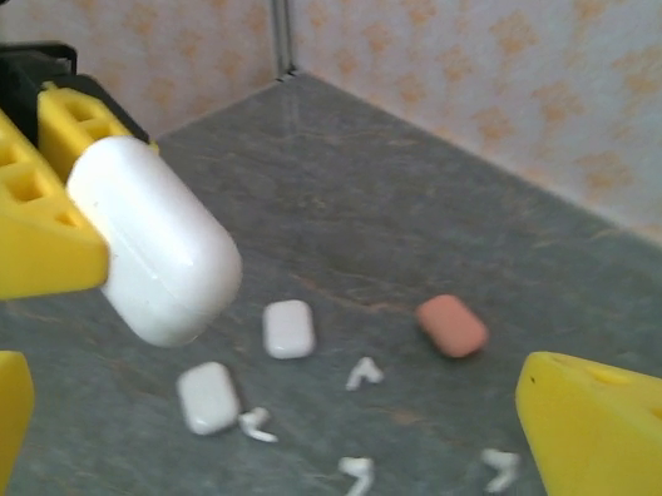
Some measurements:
(1) longest dimension the held case at pixel x=157, y=243
Solution: about 5.8 cm
(2) Could you tell me the width of the coral-pink case at pixel x=450, y=323?
Solution: about 6.1 cm
(3) Would you mind estimating how wide the held case at pixel x=157, y=243 is?
Solution: about 3.3 cm
(4) How far does the camera sit from the coral-pink case at pixel x=450, y=323?
Solution: about 44.6 cm
(5) If I'm looking through this camera, how far away is the held case at pixel x=157, y=243?
Solution: about 12.8 cm
